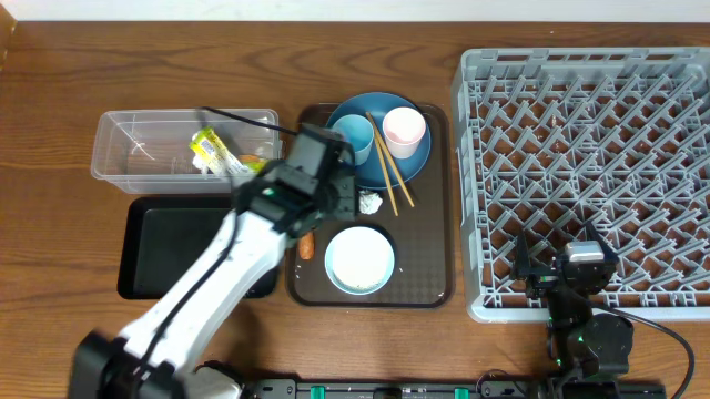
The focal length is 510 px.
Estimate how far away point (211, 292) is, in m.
0.464
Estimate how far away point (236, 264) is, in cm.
48.8
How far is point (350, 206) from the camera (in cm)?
70.6
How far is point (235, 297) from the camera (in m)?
0.495
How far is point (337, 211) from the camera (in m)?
0.712
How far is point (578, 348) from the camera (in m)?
0.618
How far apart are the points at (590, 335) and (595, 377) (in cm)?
6.6
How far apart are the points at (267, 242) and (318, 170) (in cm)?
12.8
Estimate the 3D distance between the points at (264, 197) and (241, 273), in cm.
9.4
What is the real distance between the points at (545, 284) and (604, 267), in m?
0.093
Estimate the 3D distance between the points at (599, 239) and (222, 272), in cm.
53.1
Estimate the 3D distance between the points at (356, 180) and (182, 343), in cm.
34.6
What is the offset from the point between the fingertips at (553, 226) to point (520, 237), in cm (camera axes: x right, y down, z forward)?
-5.3, 1.5, -1.5
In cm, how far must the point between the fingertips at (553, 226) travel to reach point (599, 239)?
6.7
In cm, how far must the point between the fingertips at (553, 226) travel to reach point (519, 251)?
7.7
